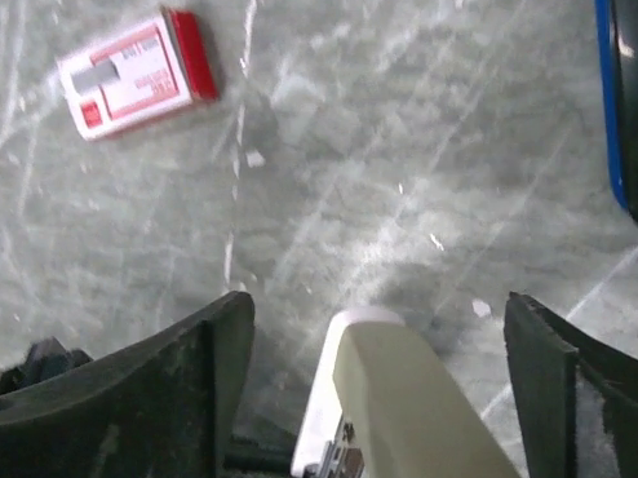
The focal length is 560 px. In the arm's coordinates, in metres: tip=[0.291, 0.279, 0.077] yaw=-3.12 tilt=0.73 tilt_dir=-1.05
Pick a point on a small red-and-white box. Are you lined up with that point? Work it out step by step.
Small red-and-white box: pixel (137, 71)
Where the gripper would land, going straight down: (459, 245)
Error right in the picture ≈ -0.135 m
Error up in the picture ≈ 0.066 m
Picture right, in the arm's axes = (cos(yaw), sin(yaw)) = (cos(-3.12), sin(-3.12)) = (-1.000, -0.022)
Picture up, in the arm's axes = (-sin(yaw), cos(yaw)) = (0.022, -1.000)
Move = error right × picture right + error up × picture up = -0.135 × (-1.000, -0.022) + 0.066 × (0.022, -1.000) = (0.136, -0.063) m
Goal = tip + move = (0.291, 0.279) + (0.136, -0.063) = (0.427, 0.216) m
Distance to move = √(0.136² + (-0.063)²) = 0.150 m
Lined up (within 0.02 m)? 0.150 ≥ 0.02, so no
